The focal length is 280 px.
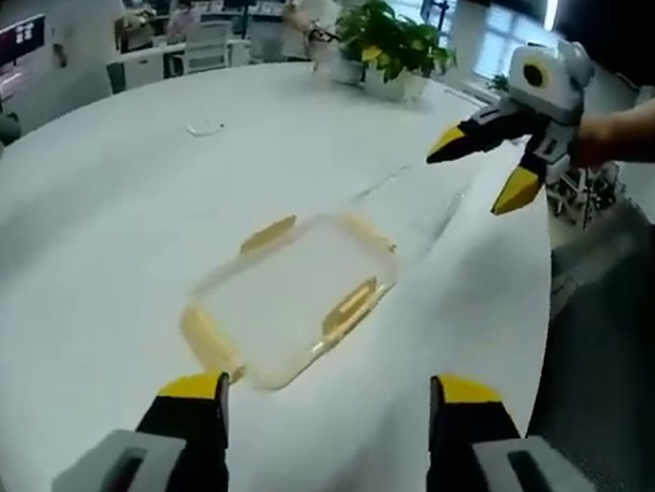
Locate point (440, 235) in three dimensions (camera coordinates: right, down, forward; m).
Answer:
(0.136, -0.013, 0.325)

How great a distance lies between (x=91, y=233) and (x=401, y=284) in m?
0.338

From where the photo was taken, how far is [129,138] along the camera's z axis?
1.330 feet

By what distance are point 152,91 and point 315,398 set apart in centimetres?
91.6

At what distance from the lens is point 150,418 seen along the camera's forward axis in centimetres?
6.5

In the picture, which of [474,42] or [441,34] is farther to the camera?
[474,42]

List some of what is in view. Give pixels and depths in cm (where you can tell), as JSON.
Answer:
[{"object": "white table", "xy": [107, 208], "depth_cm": 26.9}, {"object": "clear container", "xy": [294, 295]}]

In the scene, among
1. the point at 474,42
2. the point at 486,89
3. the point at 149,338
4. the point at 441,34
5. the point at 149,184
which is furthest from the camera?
the point at 474,42

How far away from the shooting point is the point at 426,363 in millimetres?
201

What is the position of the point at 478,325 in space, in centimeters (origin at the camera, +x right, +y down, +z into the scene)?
(14.4, 7.6, 23.5)

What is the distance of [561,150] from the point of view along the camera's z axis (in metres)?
0.174

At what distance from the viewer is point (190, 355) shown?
0.581 feet

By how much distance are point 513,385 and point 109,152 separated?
642 millimetres

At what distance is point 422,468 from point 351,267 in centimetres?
18.4

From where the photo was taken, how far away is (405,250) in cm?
29.5

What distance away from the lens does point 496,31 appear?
3.501 m

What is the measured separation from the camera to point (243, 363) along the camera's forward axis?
17.0 centimetres

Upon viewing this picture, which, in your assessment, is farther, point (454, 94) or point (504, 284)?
point (454, 94)
